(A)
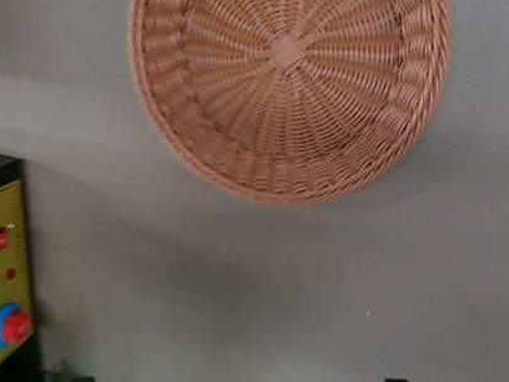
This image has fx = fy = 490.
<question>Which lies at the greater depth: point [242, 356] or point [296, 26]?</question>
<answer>Point [242, 356]</answer>
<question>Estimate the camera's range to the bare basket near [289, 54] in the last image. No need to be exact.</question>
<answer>19 in</answer>
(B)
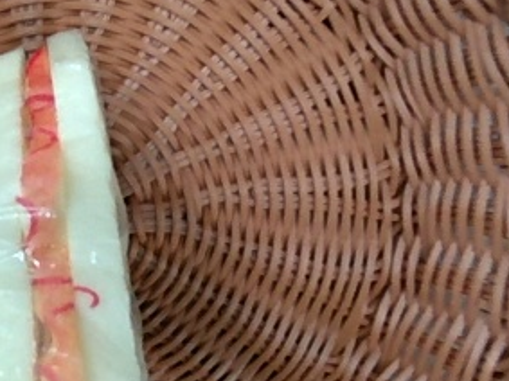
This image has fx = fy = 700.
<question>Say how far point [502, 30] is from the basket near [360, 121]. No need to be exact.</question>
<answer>2 in</answer>
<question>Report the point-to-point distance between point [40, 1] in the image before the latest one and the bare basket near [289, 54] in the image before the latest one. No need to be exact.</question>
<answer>11 in</answer>
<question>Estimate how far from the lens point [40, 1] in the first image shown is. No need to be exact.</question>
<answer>21 in</answer>
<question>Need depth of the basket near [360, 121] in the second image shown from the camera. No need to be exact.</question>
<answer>9 in</answer>
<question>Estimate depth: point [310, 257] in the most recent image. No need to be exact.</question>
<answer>10 in</answer>
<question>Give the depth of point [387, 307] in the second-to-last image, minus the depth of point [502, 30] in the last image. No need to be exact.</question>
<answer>14 in</answer>
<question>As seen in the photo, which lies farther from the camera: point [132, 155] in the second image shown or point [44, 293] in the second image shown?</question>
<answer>Point [132, 155] in the second image shown</answer>
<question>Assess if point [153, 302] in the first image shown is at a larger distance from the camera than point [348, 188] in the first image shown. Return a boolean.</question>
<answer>True</answer>
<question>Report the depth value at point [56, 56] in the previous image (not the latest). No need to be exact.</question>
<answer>22 in</answer>
